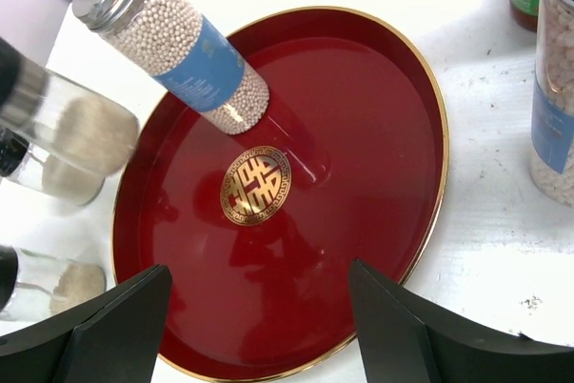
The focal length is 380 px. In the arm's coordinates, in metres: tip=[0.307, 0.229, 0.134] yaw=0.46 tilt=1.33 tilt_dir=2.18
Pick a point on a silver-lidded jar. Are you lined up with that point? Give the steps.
Silver-lidded jar: pixel (151, 26)
Where the gripper would land if it went straight down: (359, 311)
Offset right in the image: about -0.066 m
Offset up in the image: about 0.163 m
Image right, in the arm's axes = (cos(yaw), sin(yaw)) = (cos(0.46), sin(0.46)) = (0.896, 0.444)
Image up, in the arm's axes = (-sin(yaw), cos(yaw)) = (-0.444, 0.896)
Move = offset right * image right + offset up * image up = -0.066 * (0.896, 0.444) + 0.163 * (-0.444, 0.896) = (-0.132, 0.117) m
New position = tip + move = (0.307, 0.229) + (-0.132, 0.117) = (0.175, 0.346) m
Length of the move = sqrt((-0.132)^2 + 0.117^2) = 0.176 m
Lined up (within 0.02 m)? 0.176 >= 0.02, so no
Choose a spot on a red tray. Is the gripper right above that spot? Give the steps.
Red tray: pixel (260, 312)
Where the gripper would land if it went straight down: (359, 311)
Offset right in the image: about -0.073 m
Offset up in the image: about 0.007 m
Image right, in the arm's axes = (cos(yaw), sin(yaw)) = (cos(0.46), sin(0.46)) = (0.896, 0.444)
Image up, in the arm's axes = (-sin(yaw), cos(yaw)) = (-0.444, 0.896)
Move = offset right * image right + offset up * image up = -0.073 * (0.896, 0.444) + 0.007 * (-0.444, 0.896) = (-0.069, -0.026) m
New position = tip + move = (0.307, 0.229) + (-0.069, -0.026) = (0.238, 0.203) m
Length of the move = sqrt((-0.069)^2 + (-0.026)^2) = 0.074 m
Lined up (within 0.02 m)? 0.074 >= 0.02, so no
